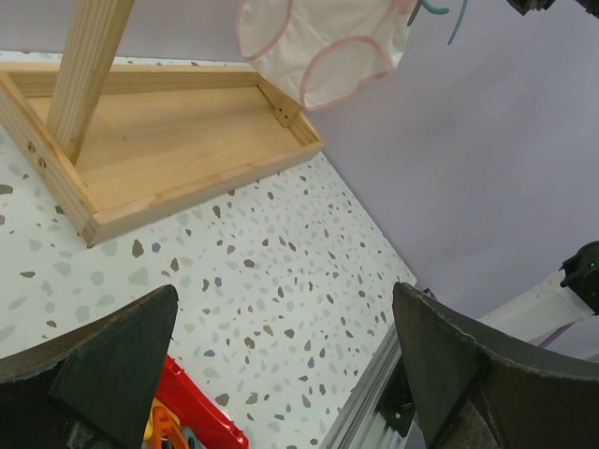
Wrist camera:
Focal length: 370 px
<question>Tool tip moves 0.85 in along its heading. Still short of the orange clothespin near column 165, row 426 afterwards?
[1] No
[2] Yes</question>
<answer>[1] No</answer>
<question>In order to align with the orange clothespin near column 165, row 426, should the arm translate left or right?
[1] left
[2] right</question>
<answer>[1] left</answer>
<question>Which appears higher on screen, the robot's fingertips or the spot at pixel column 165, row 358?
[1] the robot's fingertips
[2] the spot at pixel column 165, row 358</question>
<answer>[1] the robot's fingertips</answer>
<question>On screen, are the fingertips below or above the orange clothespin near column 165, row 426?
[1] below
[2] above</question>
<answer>[2] above</answer>
